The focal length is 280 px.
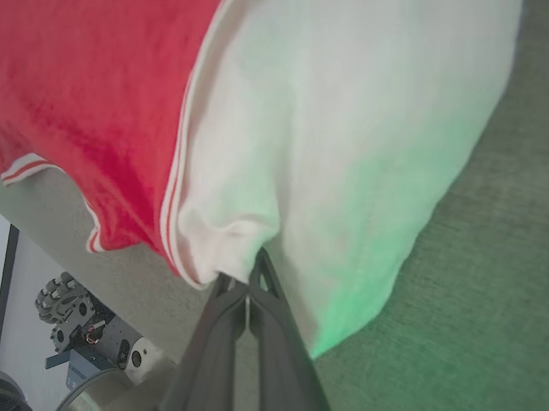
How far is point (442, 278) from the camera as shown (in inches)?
3.95

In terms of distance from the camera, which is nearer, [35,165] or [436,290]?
[436,290]

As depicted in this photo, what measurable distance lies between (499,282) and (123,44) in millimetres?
184

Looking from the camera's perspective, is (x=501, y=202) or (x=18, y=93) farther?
(x=18, y=93)

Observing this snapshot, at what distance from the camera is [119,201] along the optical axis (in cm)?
13.5

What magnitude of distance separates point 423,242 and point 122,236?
13.8 cm

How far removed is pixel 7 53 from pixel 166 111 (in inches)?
6.62

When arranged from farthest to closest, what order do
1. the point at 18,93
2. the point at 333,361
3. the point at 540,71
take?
the point at 18,93, the point at 333,361, the point at 540,71

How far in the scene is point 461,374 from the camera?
0.103m

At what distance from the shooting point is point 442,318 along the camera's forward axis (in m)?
0.103

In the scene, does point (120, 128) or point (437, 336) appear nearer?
point (437, 336)

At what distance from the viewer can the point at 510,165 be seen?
0.298ft

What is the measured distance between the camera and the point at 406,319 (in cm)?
11.0

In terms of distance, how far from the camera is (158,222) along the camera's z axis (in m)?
0.124

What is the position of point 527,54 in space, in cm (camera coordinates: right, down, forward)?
(7.4, -4.4, 8.7)

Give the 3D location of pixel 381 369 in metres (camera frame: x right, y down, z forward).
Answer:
(0.043, 0.066, 0.118)

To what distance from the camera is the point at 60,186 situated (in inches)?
7.84

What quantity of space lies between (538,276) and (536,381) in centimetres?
3.4

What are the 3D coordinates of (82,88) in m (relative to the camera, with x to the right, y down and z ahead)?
(-0.112, -0.069, 0.152)

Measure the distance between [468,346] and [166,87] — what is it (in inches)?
6.06

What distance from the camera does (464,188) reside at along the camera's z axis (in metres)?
0.094

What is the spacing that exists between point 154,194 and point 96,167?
3.8cm

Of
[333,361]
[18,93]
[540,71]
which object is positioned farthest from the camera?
[18,93]
